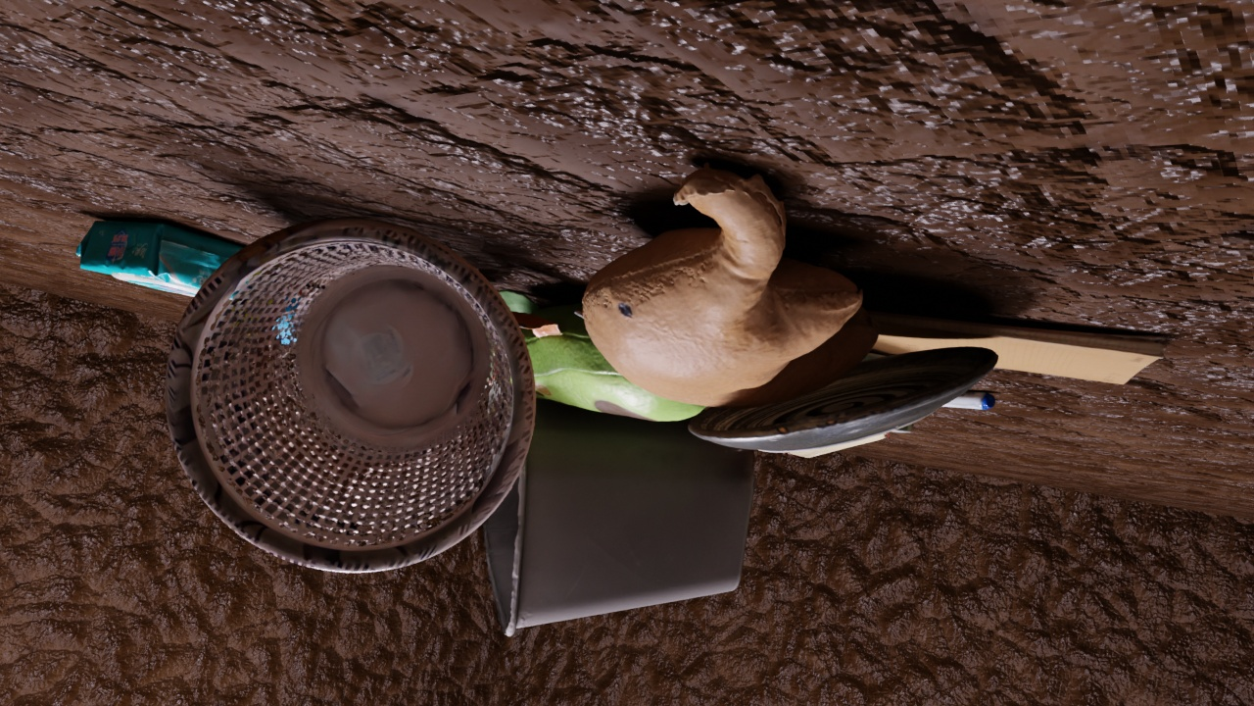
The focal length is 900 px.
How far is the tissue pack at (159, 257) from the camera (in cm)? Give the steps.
Endpoints: (86, 234), (218, 268)
Actual size: about 12.0 cm
Apparent size = sqrt((218 - 86)^2 + (268 - 234)^2) = 136 px
Depth = focal length * actual size / apparent size = 900 * 12.0 / 136 = 79.4 cm
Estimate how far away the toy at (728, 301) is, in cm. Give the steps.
Endpoints: (684, 180), (851, 368)
Actual size: about 12.4 cm
Apparent size = sqrt((851 - 684)^2 + (368 - 180)^2) = 251 px
Depth = focal length * actual size / apparent size = 900 * 12.4 / 251 = 44.5 cm
